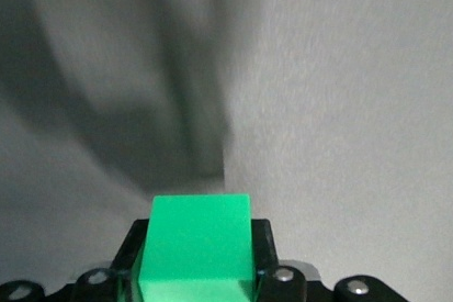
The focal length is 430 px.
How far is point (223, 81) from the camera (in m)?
0.145
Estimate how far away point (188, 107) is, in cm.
14.9
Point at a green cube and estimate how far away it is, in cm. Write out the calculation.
Location: (197, 269)
Endpoints: (141, 268), (253, 266)
Span in the image = √((253 − 141)² + (268 − 266)²) = 112 px
Real span ≈ 3.4 cm
Distance = focal length × real span / span in the image = 430 × 3.4 / 112 = 13.1 cm
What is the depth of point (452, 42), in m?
0.149
